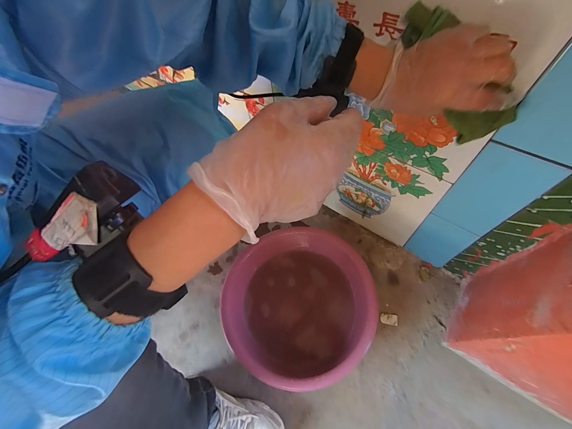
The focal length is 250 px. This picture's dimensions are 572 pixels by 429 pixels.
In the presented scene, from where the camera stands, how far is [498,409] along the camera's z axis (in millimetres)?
523

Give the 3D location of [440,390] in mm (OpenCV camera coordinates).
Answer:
(333, 378, 543)

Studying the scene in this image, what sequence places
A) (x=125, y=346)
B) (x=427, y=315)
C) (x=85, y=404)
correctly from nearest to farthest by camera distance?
(x=85, y=404) < (x=125, y=346) < (x=427, y=315)

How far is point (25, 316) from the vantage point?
0.13 metres

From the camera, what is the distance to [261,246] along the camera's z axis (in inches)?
25.64

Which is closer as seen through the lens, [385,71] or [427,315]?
[385,71]

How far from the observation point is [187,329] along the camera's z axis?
651 millimetres

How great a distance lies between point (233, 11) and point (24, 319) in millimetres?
284

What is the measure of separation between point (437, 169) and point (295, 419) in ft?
1.91

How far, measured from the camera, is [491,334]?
42.5 centimetres

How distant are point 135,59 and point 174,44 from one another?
0.04 metres

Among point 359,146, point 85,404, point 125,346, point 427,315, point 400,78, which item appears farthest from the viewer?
point 427,315

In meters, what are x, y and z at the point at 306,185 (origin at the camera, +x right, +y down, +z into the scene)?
(0.014, -0.019, 0.167)

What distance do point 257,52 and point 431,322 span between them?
678mm

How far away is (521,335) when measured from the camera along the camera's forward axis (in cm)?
36.3

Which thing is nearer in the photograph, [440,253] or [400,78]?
[400,78]

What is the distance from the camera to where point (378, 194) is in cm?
59.8

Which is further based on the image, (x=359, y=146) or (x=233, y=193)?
(x=359, y=146)

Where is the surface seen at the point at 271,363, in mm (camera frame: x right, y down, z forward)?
(-30, 304, 518)

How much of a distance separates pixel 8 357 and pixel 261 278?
56.0cm

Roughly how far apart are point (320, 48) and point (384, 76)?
82mm

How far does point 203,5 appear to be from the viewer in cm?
21.5

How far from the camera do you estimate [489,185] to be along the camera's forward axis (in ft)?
1.34
